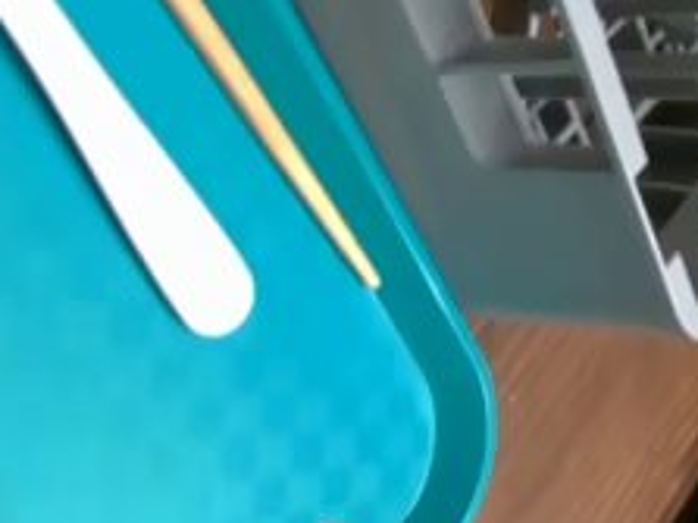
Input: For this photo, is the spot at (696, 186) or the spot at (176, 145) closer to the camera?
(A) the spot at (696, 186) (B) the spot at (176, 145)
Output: (B)
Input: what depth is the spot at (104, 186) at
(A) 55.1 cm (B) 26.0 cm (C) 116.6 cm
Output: (B)
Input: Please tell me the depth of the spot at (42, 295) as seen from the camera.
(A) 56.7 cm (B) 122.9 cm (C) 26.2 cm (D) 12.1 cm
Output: (C)
